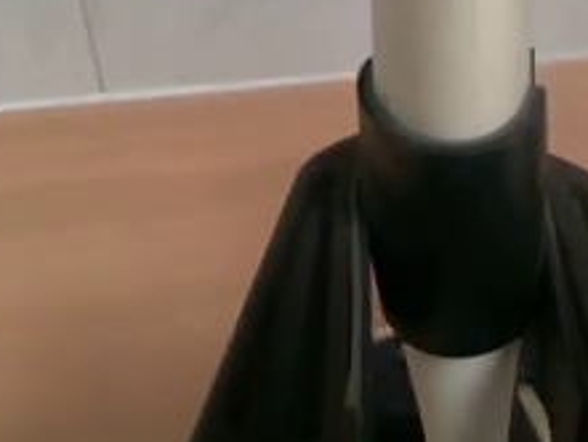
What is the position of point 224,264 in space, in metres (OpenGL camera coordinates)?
(-0.039, -0.026, -0.518)

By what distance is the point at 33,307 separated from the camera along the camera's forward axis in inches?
19.45

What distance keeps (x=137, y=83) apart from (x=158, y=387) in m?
0.283

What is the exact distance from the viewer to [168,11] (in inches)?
24.87

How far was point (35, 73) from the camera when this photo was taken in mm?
645

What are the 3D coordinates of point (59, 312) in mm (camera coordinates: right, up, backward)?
(-126, -50, -490)

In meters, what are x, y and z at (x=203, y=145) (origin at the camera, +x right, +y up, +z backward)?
(-0.061, 0.052, -0.612)

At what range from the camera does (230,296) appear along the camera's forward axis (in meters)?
0.498

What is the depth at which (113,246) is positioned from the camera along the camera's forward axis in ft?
1.746

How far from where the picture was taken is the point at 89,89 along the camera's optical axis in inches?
25.78

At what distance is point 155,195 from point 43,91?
0.146m

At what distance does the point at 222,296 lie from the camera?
498mm

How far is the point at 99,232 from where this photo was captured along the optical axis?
541 millimetres

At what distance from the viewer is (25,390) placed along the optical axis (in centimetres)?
45.0
